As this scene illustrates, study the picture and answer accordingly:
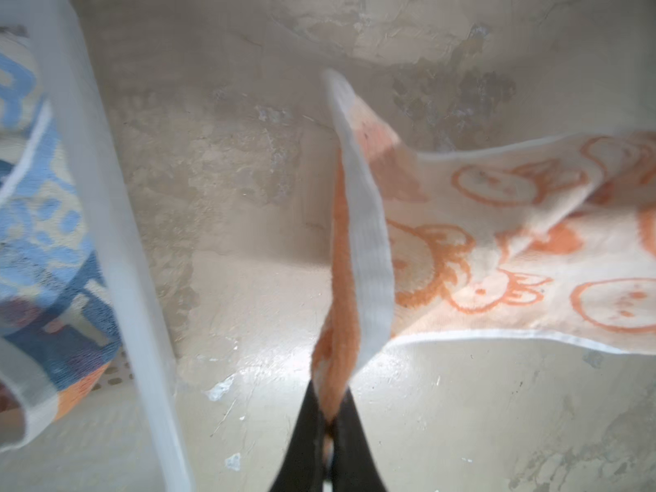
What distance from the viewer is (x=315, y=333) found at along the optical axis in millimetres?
261

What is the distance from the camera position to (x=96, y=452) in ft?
0.788

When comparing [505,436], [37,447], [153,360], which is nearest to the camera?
[153,360]

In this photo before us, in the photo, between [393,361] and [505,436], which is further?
[505,436]

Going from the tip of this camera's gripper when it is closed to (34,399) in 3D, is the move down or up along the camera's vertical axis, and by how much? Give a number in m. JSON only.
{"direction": "down", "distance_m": 0.037}

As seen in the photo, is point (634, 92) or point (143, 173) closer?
point (143, 173)

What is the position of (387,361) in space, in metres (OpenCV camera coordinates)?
(0.059, 0.108, 0.280)

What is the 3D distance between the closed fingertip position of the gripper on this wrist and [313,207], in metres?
0.170

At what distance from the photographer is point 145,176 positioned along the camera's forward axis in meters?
0.217

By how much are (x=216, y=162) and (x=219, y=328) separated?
133mm

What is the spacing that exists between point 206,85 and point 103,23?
77 mm

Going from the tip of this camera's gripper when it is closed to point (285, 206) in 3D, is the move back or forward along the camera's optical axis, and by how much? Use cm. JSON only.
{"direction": "forward", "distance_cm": 14.5}

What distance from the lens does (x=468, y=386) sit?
0.991 feet

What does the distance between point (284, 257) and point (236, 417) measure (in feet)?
0.480

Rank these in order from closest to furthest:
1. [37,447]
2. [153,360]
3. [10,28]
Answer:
[153,360] < [10,28] < [37,447]

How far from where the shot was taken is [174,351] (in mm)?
240

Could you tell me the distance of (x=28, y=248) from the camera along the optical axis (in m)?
0.192

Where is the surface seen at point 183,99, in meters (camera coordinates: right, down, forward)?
(-0.114, -0.108, 0.214)

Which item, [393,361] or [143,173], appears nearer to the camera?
[143,173]

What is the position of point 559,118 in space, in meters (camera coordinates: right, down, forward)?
(0.239, -0.123, 0.277)

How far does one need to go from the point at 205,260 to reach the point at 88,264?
77 mm

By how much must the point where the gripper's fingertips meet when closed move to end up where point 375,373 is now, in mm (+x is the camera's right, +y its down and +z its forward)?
(47, 71, 184)

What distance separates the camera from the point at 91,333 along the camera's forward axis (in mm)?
205

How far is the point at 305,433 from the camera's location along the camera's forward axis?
0.228 feet

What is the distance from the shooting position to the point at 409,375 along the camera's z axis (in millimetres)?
287

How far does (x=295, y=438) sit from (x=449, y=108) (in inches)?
10.94

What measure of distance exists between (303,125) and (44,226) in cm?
19.9
